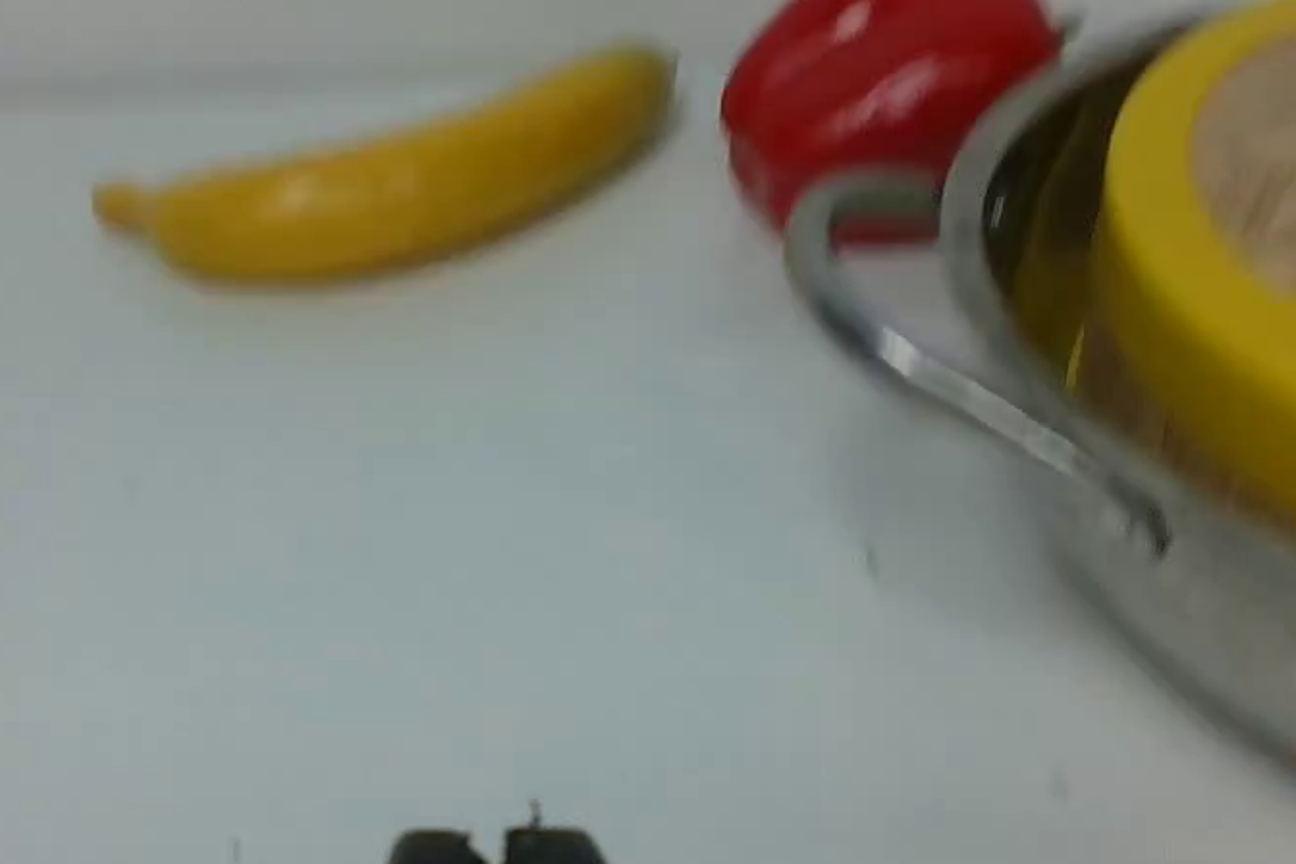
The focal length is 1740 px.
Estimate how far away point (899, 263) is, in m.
0.471
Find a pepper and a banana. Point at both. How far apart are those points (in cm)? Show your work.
Pepper: at (876, 54), depth ~ 45.0 cm
Banana: at (394, 176), depth ~ 47.6 cm
Gap in the image plane ~ 12.8 cm
Depth gap = 47.6 - 45.0 = 2.6 cm
Total distance = sqrt(gap in the image plane**2 + depth gap**2) = sqrt(12.8**2 + 2.6**2) = 13.1 cm
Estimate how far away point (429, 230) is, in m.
0.480
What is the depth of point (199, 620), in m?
0.366
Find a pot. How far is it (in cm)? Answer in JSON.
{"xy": [1244, 620], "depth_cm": 27.7}
